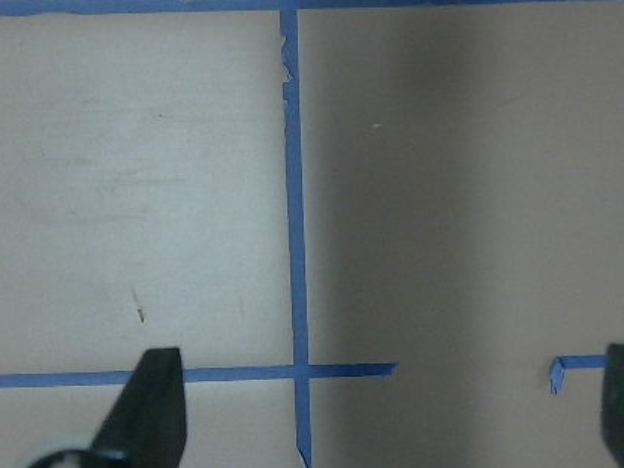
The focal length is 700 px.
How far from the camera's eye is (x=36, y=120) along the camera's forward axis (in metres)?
0.420

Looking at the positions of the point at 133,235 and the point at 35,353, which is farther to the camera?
the point at 35,353

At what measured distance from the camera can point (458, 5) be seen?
1.290 ft

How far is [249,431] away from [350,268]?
0.453 ft

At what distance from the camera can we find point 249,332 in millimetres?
465

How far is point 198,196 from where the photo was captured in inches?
17.08

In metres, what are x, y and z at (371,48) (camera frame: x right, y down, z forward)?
(0.035, -0.108, 0.402)

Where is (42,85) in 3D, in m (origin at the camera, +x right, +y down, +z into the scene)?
(-0.158, -0.087, 0.413)

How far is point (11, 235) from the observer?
1.459 feet

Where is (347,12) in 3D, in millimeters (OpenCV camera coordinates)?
(21, -128, 396)

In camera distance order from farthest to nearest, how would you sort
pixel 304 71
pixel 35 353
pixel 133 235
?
pixel 35 353
pixel 133 235
pixel 304 71

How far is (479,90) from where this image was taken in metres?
0.409

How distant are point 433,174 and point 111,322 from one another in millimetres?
228

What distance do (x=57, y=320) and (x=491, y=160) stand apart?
295mm

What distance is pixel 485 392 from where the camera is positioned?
476 millimetres

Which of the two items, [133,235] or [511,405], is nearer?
[133,235]

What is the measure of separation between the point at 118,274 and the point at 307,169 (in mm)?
138

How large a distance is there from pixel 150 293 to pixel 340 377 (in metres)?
0.137

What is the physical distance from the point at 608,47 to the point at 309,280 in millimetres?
230

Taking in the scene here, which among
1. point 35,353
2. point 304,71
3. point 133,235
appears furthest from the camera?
point 35,353

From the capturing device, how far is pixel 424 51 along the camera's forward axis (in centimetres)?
40.2

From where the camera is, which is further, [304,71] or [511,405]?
[511,405]

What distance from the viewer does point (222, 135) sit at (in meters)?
0.421
